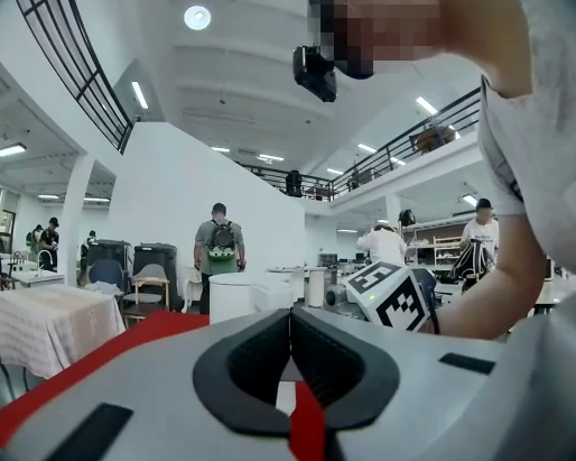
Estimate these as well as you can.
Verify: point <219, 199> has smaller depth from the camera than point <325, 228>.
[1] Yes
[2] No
[1] Yes
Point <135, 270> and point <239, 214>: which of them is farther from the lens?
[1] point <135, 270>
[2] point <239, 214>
[2] point <239, 214>
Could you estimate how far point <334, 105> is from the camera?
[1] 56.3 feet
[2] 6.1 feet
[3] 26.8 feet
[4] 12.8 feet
[4] 12.8 feet
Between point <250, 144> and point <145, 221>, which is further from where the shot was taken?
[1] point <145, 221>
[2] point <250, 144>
[2] point <250, 144>
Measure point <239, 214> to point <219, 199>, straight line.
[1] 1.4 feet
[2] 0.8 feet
[1] 1.4 feet
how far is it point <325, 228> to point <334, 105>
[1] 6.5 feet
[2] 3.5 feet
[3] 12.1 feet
[3] 12.1 feet
